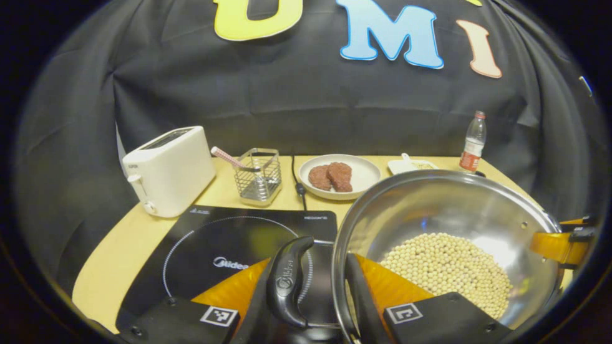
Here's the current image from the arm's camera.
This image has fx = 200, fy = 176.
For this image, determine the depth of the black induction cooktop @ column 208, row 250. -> 24.9 cm
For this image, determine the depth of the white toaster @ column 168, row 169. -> 36.3 cm
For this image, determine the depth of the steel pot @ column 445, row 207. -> 21.1 cm
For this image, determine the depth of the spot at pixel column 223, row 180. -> 55.5 cm
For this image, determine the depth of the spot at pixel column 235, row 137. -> 67.1 cm
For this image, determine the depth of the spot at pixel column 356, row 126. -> 63.2 cm
